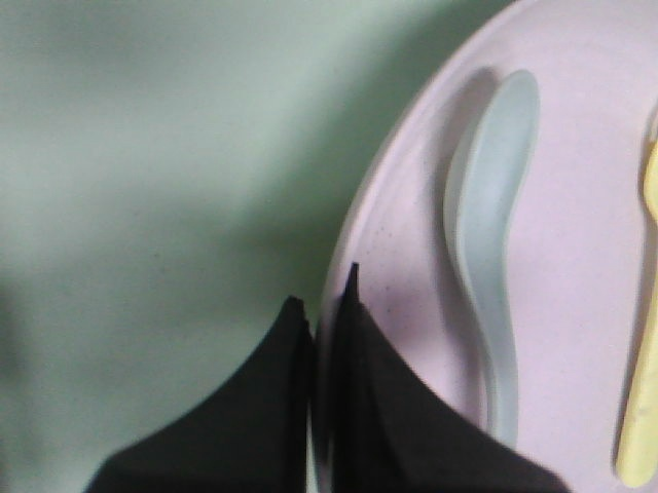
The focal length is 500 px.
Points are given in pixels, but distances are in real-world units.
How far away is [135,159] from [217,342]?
0.179 feet

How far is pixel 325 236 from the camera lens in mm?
155

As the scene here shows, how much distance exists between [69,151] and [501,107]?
4.77 inches

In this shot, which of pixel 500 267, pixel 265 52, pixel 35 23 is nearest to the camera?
pixel 35 23

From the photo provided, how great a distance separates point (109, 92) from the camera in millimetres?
129

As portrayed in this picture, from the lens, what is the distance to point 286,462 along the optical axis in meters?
0.062

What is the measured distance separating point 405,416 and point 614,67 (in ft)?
0.508

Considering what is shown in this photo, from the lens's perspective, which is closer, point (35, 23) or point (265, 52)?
point (35, 23)

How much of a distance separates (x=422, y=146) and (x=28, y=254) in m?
0.107

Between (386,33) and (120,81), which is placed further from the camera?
(386,33)

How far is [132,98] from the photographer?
0.432 feet

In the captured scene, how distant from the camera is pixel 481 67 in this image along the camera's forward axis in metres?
0.150

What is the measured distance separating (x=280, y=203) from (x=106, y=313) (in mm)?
55

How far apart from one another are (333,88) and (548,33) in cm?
6.9

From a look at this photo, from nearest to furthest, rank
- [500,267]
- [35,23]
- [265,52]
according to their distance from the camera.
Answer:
[35,23] → [265,52] → [500,267]

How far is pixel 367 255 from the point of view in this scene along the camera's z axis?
0.143 metres

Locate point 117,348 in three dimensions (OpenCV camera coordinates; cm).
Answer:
(-5.5, 3.2, 13.1)

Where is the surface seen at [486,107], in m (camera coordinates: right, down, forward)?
(0.048, -0.035, 0.153)

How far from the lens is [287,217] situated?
14.9 centimetres

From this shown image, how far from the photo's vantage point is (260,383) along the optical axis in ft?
0.270

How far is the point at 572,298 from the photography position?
7.35 inches

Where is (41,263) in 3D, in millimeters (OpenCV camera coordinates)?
(-70, 10, 124)

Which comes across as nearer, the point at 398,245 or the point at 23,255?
the point at 23,255
